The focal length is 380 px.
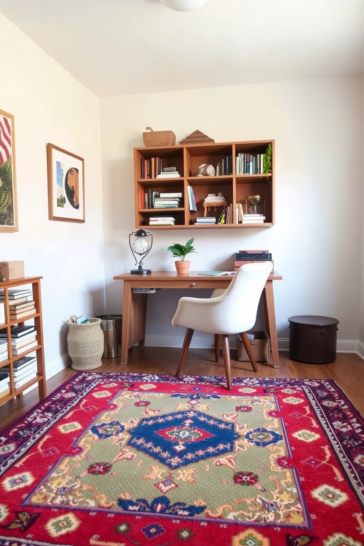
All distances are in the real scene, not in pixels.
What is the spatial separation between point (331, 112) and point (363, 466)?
296 centimetres

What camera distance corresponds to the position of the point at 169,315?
3.77m

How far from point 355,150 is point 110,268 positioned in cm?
258

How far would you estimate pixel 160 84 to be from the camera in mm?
3480

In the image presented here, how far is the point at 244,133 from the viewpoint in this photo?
3.54m

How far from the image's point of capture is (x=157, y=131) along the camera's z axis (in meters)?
3.44

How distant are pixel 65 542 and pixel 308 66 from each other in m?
3.57

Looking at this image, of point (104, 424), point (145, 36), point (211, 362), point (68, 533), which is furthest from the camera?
point (211, 362)

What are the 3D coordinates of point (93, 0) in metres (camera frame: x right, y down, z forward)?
(-0.52, -1.61, 2.22)

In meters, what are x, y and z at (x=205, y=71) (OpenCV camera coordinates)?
(0.20, -1.72, 3.22)

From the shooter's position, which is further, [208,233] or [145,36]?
[208,233]

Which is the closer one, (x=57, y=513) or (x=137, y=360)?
(x=57, y=513)

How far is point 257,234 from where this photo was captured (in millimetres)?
3592

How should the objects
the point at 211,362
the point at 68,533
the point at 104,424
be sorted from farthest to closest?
the point at 211,362, the point at 104,424, the point at 68,533

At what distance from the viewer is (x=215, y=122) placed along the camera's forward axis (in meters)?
3.59

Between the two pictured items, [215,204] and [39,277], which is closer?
[39,277]

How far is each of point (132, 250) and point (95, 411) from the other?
71.1 inches

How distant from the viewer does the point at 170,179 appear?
3.40 meters

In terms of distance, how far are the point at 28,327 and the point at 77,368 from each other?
882 millimetres

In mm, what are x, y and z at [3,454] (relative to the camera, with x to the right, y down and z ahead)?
(-843, 860, 1779)

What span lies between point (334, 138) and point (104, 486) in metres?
3.29

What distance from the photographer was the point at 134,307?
11.0 feet

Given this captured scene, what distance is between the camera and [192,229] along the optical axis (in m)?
3.68
